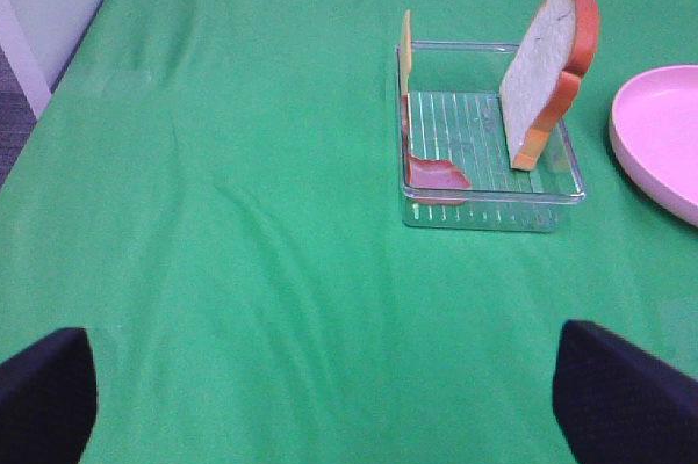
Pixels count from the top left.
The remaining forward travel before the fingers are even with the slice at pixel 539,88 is 36 centimeters.
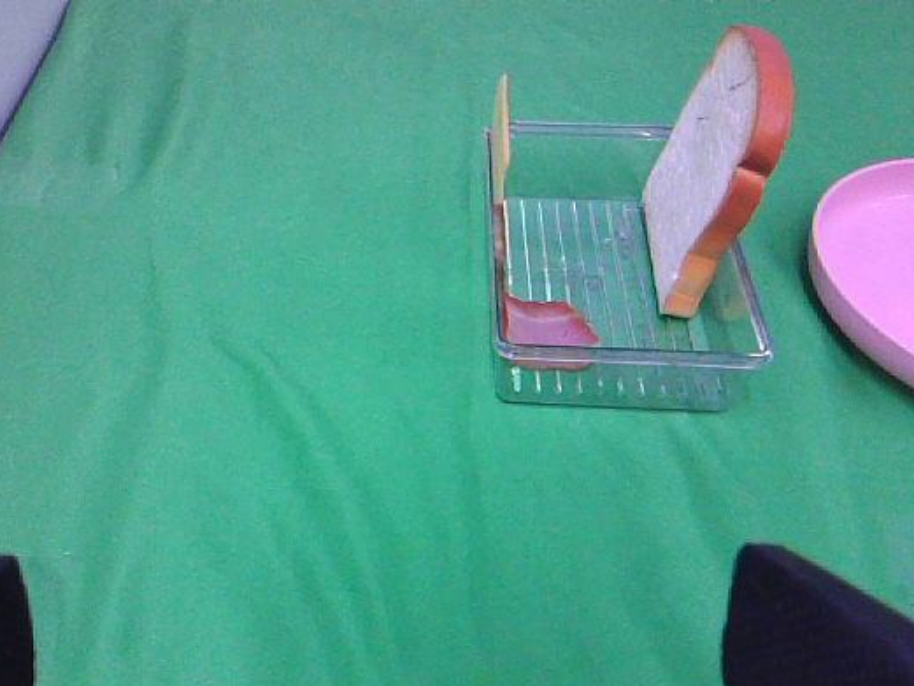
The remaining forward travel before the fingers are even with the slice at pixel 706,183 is 36 centimeters.
